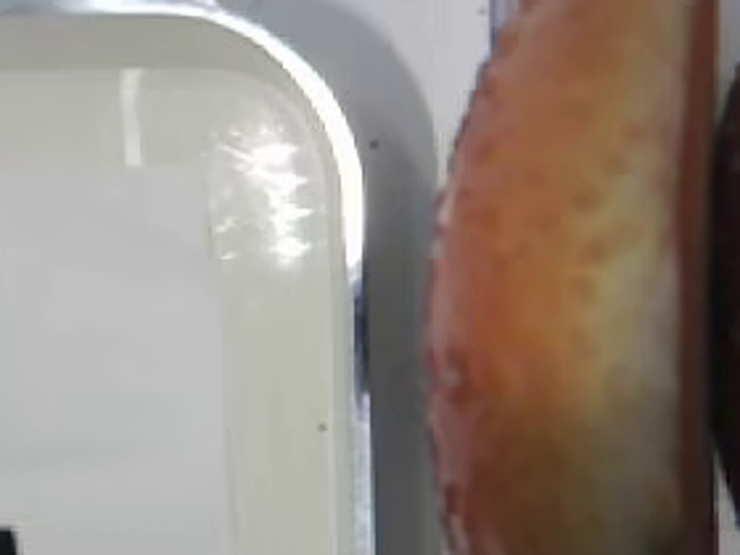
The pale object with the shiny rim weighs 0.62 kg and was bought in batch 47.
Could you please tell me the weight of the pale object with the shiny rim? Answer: It weighs 0.62 kg.
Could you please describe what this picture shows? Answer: It is a blurry close-up of a pale, tray-like object with a shiny rounded rim, beside a curved orange-brown object that looks like a bread bun, with something dark at the right edge.
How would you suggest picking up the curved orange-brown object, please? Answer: Please grip it gently by its sides, as it may be soft and could be squashed.
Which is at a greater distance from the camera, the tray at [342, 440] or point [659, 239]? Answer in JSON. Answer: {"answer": "tray at [342, 440]"}
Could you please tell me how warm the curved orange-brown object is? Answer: I'm sorry, but I can't tell its temperature from a photo.
